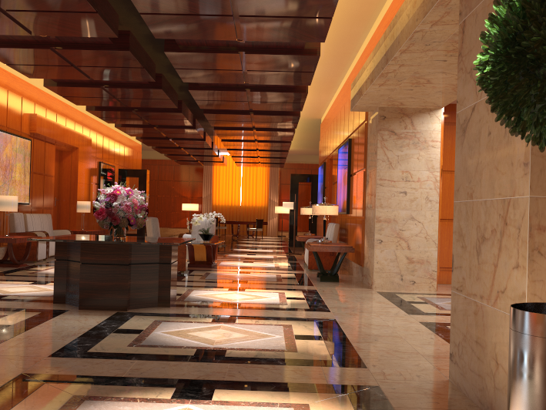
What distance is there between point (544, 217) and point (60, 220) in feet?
54.6

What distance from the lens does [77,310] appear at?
715cm

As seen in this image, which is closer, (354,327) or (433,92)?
(354,327)

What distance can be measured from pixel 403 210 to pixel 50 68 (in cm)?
592

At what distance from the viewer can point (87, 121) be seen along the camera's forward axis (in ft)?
65.1

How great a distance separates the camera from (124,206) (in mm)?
7612

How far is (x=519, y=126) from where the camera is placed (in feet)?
7.63

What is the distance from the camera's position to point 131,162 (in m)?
26.3

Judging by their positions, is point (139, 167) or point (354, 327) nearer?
point (354, 327)

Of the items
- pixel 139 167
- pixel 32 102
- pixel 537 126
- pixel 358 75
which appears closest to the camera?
pixel 537 126

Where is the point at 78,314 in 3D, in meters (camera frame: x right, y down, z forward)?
(-1.96, 1.11, 6.84)

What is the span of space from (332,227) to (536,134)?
37.3ft

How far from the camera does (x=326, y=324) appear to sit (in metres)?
6.76

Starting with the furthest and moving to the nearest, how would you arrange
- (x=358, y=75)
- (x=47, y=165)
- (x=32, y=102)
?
1. (x=47, y=165)
2. (x=32, y=102)
3. (x=358, y=75)

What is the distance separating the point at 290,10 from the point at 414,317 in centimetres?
359

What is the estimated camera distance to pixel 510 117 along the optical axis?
2300mm

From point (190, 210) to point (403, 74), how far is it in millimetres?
26443

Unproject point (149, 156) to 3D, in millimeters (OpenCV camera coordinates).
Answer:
(-6378, -2474, 34930)

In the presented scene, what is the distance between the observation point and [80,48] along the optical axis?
9.43m

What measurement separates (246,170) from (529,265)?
3167 cm

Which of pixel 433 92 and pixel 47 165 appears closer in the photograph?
pixel 433 92

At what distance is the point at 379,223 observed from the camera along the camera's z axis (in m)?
10.3

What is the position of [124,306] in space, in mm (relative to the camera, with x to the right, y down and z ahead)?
(-1577, 1075, 7189)
